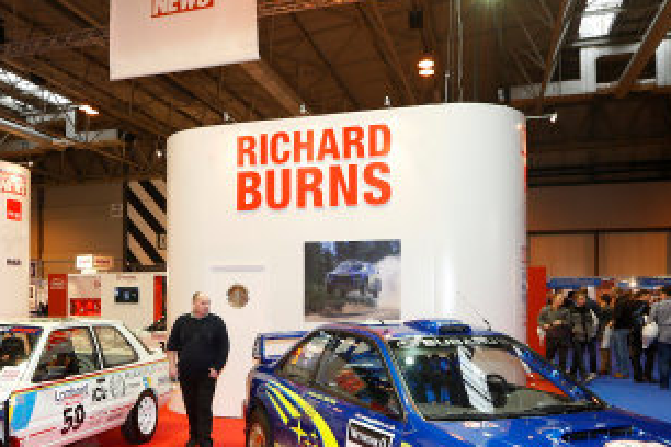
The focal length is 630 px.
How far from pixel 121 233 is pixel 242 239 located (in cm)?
1884

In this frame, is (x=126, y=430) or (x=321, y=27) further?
(x=321, y=27)

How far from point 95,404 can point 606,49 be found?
14.6 metres

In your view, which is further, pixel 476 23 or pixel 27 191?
pixel 476 23

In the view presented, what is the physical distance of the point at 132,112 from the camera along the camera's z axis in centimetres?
1716

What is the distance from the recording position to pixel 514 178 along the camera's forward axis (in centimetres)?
727

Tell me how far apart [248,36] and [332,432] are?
4.00 m

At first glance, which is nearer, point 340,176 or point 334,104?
point 340,176

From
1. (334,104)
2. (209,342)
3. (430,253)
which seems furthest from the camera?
(334,104)

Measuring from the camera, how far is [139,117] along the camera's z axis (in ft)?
60.1

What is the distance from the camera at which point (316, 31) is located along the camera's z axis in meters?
13.7

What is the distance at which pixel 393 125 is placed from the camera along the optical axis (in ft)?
23.5

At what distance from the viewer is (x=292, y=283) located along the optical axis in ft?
24.0

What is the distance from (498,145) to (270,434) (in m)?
4.12

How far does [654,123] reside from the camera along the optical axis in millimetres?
21778

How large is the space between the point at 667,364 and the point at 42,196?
23555 mm

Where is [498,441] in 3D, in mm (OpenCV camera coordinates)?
(744, 1017, 2953)

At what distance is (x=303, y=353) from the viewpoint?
15.8 ft

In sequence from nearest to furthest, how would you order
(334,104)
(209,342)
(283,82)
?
(209,342), (283,82), (334,104)

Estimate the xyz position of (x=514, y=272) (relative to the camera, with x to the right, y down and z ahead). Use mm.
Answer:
(1909, 570, 7192)

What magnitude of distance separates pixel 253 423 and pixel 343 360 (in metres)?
1.21

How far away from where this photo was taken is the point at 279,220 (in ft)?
24.3

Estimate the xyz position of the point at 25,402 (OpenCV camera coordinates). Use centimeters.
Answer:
(-235, 135, 441)
